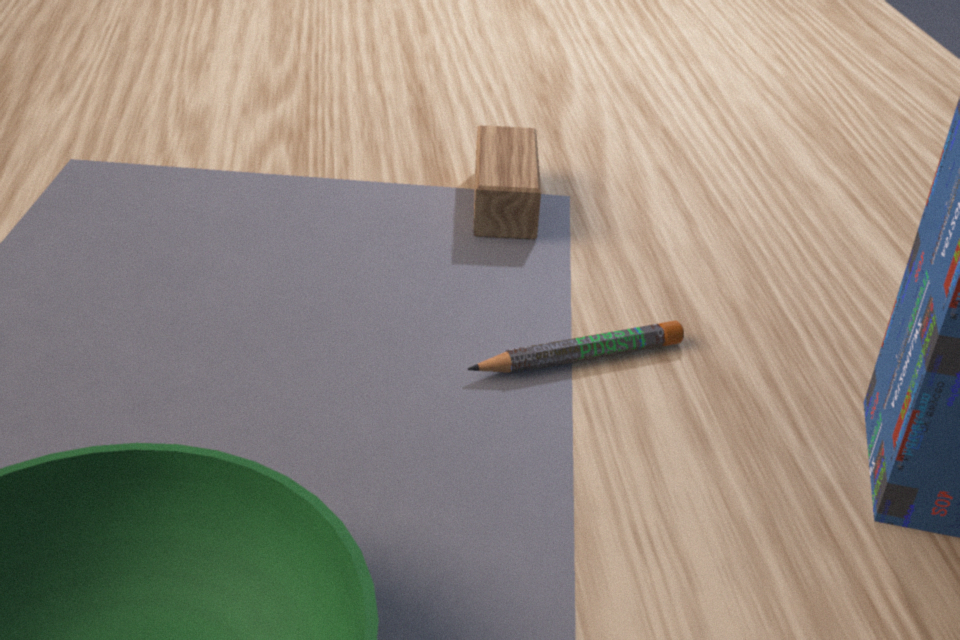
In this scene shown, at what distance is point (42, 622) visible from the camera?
0.307 metres

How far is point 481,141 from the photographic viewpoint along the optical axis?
0.529m

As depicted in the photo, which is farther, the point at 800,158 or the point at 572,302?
the point at 800,158

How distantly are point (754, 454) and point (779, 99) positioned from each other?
334 mm

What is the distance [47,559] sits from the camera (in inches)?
12.37

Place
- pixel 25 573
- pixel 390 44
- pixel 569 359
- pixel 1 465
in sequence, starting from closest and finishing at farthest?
pixel 25 573
pixel 1 465
pixel 569 359
pixel 390 44

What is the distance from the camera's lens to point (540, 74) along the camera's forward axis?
674 millimetres

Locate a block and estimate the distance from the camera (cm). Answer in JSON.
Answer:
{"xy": [507, 183], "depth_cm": 49.4}

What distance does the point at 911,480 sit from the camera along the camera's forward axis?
1.155ft

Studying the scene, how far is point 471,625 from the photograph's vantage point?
321 millimetres

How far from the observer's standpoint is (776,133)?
0.619 meters

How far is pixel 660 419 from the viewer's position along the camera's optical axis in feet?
1.325

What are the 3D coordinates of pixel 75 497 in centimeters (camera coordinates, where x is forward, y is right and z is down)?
(31.8, -11.6, 5.1)

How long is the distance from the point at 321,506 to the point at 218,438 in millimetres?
93

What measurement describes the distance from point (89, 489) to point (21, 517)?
19 millimetres

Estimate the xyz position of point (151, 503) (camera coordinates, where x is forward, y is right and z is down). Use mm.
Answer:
(323, -96, 53)

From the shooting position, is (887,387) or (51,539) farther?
(887,387)

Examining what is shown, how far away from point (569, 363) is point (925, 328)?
13.6cm
